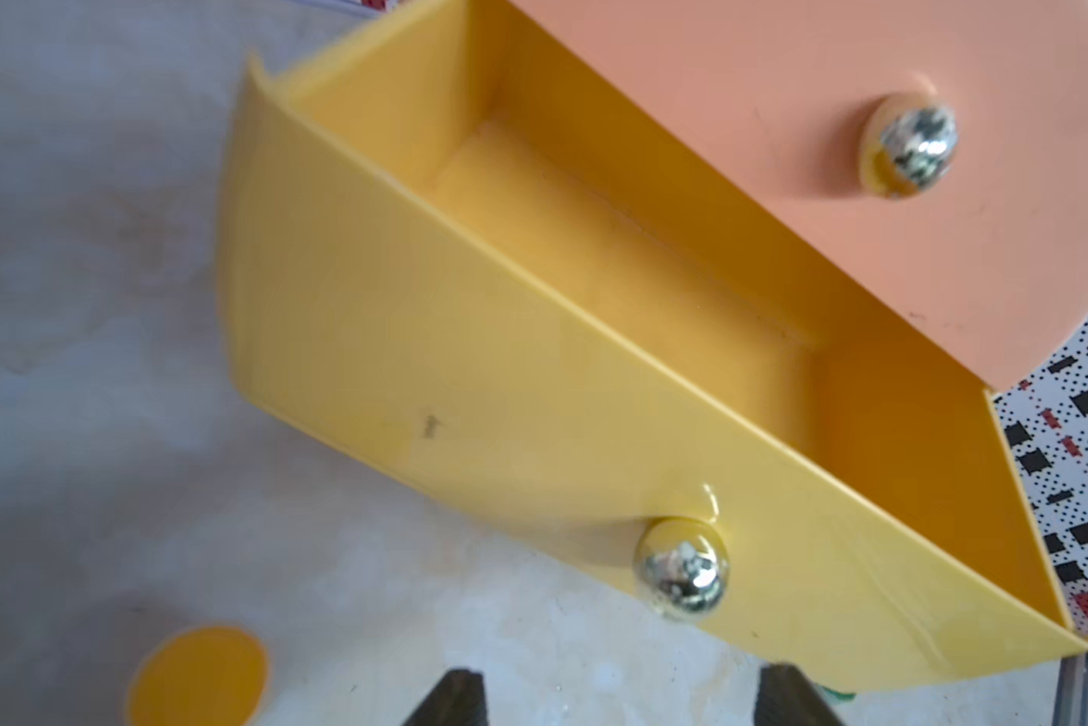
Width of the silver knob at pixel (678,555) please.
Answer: 0.8 in.
